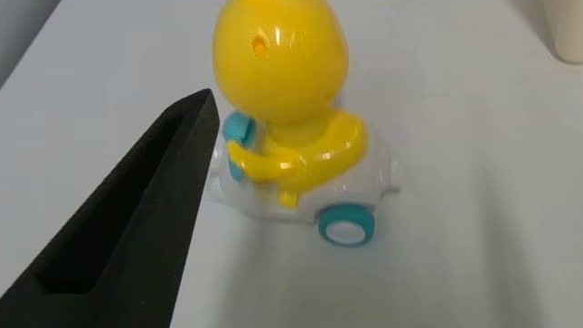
Find the distance between point (145, 78) and the camera. Tell me briefly.
Answer: Depth: 38.9 centimeters.
Can you tell how far point (86, 152) is from the camera? Tell me briefly.
Answer: Approximately 35.3 centimeters.
quick q: point (252, 315) farther from cam than point (179, 55)? True or false?
Answer: False.
